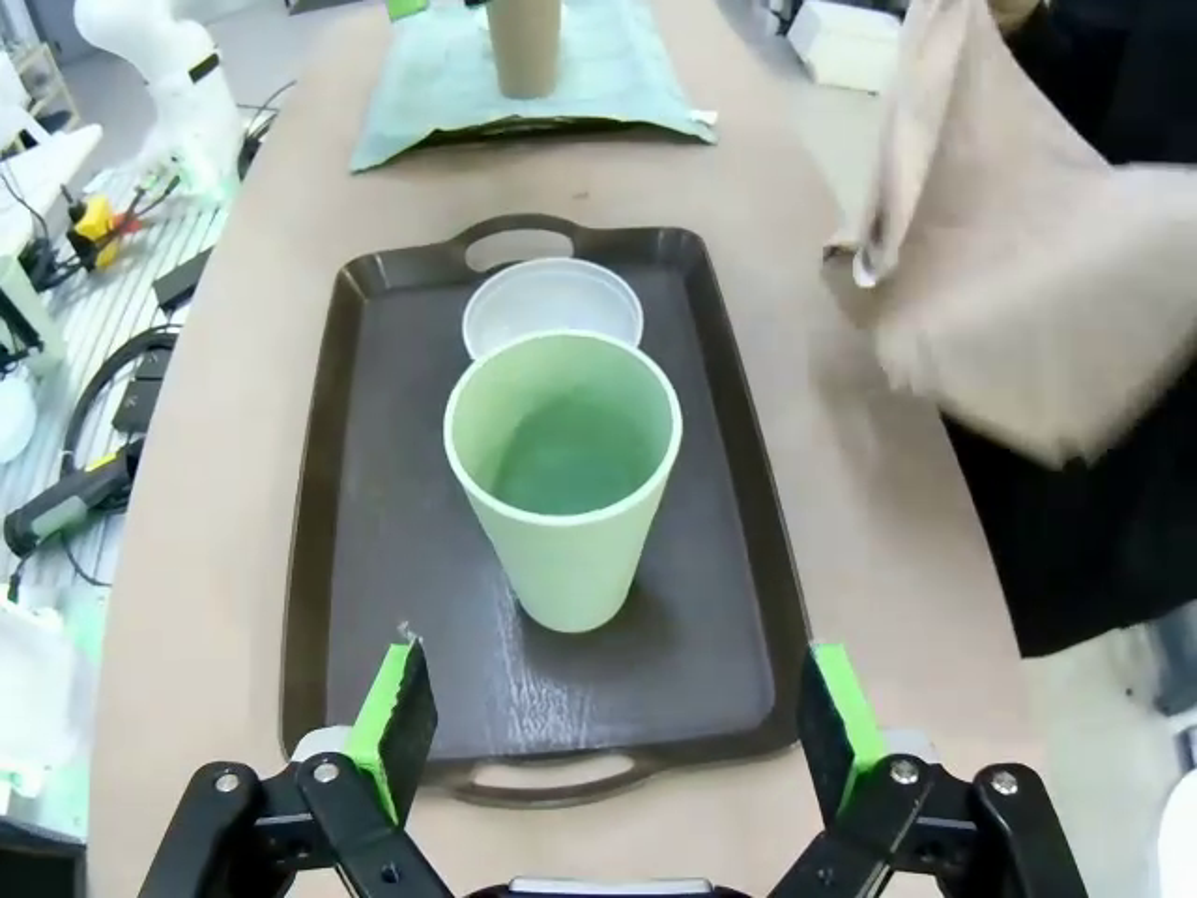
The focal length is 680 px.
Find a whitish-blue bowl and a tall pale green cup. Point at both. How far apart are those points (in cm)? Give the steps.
Whitish-blue bowl: at (541, 296), depth ≈ 44.9 cm
Tall pale green cup: at (560, 470), depth ≈ 33.9 cm
Difference in the image plane ≈ 11.9 cm
Depth difference = 44.9 − 33.9 = 11.0 cm
Straight-line distance = √(difference in the image plane² + depth difference²) = √(11.9² + 11.0²) = 16.2 cm
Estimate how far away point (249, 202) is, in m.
0.59
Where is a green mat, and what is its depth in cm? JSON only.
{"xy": [541, 103], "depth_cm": 64.7}
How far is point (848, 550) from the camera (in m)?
0.40
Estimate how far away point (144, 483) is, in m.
0.42
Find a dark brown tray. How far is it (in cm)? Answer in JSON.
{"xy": [374, 560], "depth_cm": 38.9}
